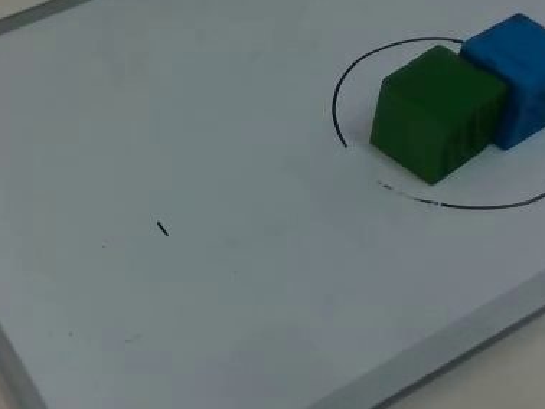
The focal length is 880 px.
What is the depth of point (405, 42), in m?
0.601
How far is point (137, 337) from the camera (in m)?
0.459
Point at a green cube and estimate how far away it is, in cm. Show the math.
Position in the image: (439, 107)
Edge pixels: (401, 163), (469, 62)
Apparent span = √((469 − 401)² + (163 − 62)²) = 122 px
Physical span ≈ 6.7 cm
Distance = focal length × physical span ÷ apparent span = 880 × 6.7 ÷ 122 = 48.3 cm
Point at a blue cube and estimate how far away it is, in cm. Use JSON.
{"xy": [538, 64], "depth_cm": 50.0}
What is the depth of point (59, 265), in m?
0.493
